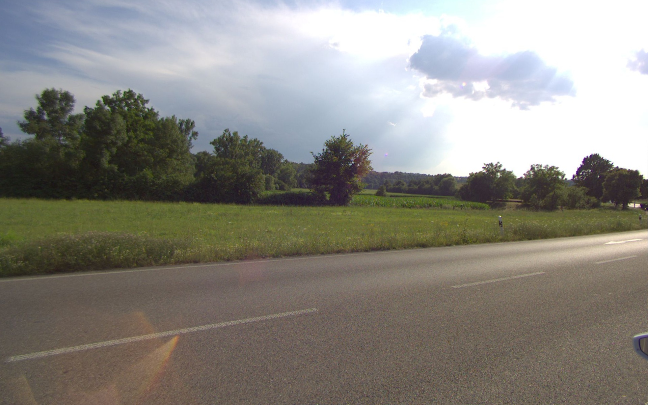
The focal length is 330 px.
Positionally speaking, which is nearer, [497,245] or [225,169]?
[497,245]

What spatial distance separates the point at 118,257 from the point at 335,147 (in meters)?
37.1

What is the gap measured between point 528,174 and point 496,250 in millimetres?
74632

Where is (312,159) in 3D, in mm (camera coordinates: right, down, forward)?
(-1837, -5700, 43403)

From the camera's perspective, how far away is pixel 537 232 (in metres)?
16.5

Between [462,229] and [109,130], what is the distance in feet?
120

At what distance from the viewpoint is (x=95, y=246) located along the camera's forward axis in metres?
7.02

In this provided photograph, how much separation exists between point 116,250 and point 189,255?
148 centimetres

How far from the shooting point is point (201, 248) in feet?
26.5

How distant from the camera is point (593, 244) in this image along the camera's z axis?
492 inches

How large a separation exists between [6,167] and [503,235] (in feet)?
141

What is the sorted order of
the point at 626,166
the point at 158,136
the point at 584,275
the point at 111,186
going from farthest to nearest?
1. the point at 626,166
2. the point at 158,136
3. the point at 111,186
4. the point at 584,275

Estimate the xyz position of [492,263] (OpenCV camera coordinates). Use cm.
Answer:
(409, 140, 820)

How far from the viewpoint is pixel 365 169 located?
41.3 m

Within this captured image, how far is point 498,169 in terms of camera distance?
75350 mm

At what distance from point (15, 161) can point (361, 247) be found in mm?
38568

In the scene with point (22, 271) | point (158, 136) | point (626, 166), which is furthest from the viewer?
point (626, 166)

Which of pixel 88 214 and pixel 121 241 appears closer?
pixel 121 241

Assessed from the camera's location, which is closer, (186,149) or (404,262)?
(404,262)

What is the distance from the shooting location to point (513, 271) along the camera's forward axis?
7330 mm

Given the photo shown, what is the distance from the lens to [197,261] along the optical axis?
759 cm

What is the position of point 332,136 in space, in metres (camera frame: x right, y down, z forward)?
(0.86, -8.59, 43.15)

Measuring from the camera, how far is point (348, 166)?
41.6m
